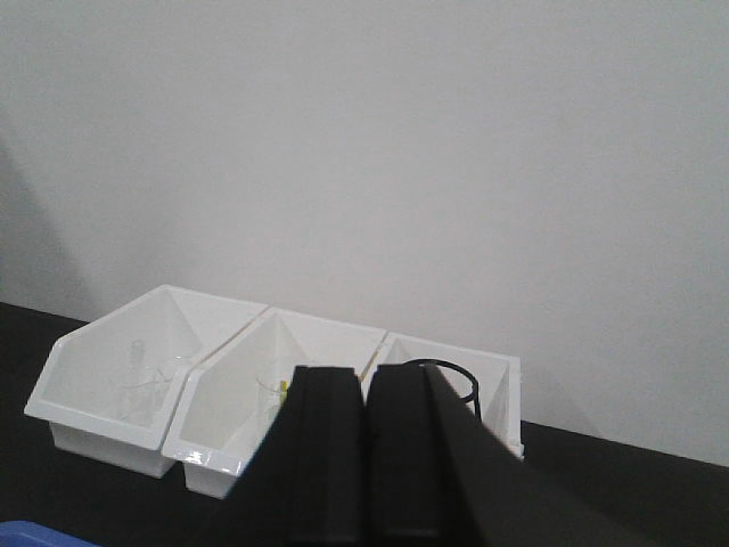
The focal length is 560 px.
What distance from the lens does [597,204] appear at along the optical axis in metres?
0.635

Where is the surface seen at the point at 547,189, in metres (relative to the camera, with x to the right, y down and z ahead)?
(0.214, -0.076, 0.646)

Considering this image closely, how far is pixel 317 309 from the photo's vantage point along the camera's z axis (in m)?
0.777

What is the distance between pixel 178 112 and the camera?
758mm

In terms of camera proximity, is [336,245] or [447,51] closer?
[447,51]

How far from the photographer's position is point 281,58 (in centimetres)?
69.6

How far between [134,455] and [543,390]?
0.482m

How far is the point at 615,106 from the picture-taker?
0.604 metres

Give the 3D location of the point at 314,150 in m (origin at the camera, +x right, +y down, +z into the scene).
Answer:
(-0.061, -0.134, 0.716)

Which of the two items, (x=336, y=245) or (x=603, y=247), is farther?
(x=336, y=245)

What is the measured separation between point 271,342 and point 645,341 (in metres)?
0.449

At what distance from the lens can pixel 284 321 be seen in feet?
2.354

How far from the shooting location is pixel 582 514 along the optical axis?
6.8cm

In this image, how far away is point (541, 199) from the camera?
0.651 metres

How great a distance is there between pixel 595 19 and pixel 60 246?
0.806 metres

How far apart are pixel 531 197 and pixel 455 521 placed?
0.619 meters

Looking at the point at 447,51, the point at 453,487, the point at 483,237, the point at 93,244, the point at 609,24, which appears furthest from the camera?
the point at 93,244

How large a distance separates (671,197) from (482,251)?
0.694 ft

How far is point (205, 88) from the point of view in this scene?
0.736 metres

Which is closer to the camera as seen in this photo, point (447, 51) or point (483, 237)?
point (447, 51)

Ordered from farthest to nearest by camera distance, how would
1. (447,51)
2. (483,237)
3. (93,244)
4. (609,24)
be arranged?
(93,244), (483,237), (447,51), (609,24)

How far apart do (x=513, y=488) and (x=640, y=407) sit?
70.2 centimetres

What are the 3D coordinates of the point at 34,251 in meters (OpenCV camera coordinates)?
(-0.522, -0.007, 0.897)
